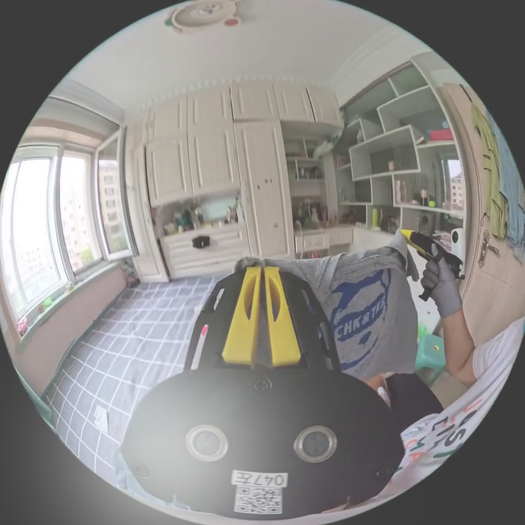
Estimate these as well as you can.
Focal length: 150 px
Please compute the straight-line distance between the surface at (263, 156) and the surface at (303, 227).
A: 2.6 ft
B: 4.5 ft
B
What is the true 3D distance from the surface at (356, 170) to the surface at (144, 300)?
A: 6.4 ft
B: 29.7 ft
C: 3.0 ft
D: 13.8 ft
D
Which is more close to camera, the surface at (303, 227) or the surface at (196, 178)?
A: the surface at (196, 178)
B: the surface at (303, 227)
A
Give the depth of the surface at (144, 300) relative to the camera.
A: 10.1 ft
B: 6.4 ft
B
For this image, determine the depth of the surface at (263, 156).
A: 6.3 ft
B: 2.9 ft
A
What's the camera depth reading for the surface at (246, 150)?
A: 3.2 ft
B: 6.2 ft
B
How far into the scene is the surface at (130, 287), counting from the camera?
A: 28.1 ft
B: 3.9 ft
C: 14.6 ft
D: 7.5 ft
D
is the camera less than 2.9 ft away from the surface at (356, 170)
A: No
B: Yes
A
